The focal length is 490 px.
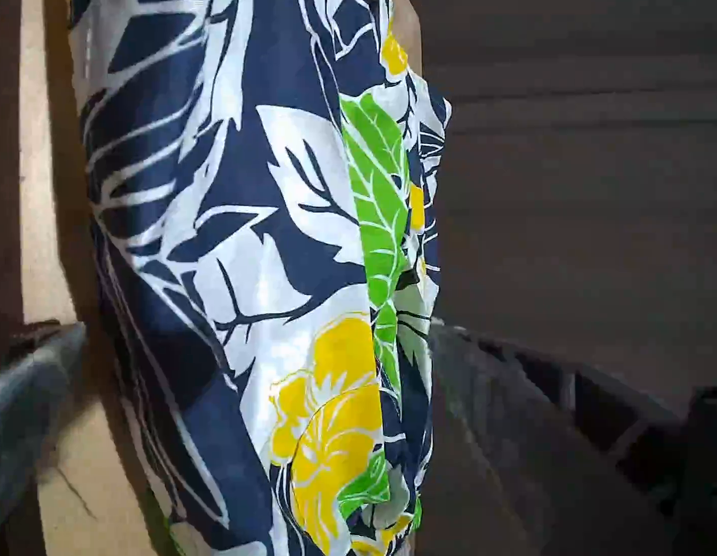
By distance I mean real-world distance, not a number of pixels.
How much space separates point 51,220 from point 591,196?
1.162 m

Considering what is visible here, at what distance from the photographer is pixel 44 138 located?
0.105m

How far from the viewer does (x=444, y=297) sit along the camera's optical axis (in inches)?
48.14

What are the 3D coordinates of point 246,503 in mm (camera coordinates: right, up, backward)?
(-32, -69, -150)

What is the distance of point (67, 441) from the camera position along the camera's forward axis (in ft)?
0.401

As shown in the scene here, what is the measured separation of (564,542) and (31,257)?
0.396ft

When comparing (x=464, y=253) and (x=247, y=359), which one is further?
(x=464, y=253)

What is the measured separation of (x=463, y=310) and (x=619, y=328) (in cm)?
33.8

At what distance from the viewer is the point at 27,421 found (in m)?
0.082

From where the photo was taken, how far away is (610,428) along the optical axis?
78mm

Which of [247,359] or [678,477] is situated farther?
[247,359]

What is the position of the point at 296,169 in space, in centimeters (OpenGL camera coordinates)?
(-2.8, 5.1, -23.3)

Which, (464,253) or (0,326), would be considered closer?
(0,326)

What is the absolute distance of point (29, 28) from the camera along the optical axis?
0.316ft

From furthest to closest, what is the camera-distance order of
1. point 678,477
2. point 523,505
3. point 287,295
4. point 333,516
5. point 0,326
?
point 333,516, point 287,295, point 0,326, point 523,505, point 678,477

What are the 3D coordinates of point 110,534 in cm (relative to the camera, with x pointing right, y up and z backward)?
(-7.2, -7.9, -14.0)

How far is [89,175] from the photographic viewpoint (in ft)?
0.359

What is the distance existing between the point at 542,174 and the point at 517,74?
230mm

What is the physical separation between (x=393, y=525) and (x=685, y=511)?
36.6 cm

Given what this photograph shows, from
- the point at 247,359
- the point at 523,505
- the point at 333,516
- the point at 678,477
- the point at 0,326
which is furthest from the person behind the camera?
the point at 333,516

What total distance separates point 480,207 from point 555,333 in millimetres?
325

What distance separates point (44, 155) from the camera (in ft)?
0.348

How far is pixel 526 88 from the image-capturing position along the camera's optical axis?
109.0 centimetres
